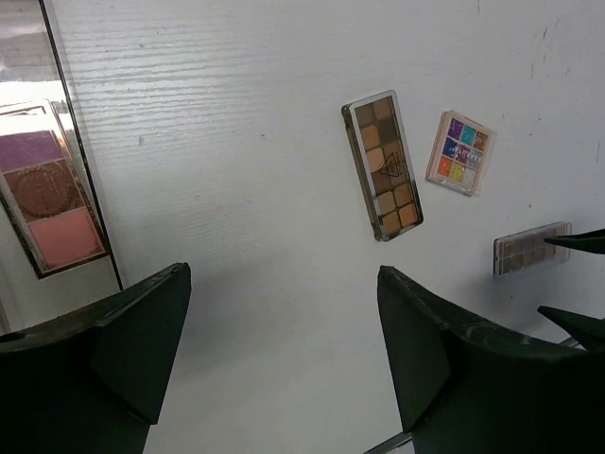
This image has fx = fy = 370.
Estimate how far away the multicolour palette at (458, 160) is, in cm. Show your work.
Physical size ≈ 7.2 cm
Endpoints: (450, 187), (470, 120)
Size in pixels = √((470 − 450)² + (187 − 120)²) = 70 px
Distance = focal length × physical size / size in pixels = 370 × 7.2 / 70 = 38.1 cm
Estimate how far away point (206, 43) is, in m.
0.26
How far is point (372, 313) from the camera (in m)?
0.37
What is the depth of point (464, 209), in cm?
39.9
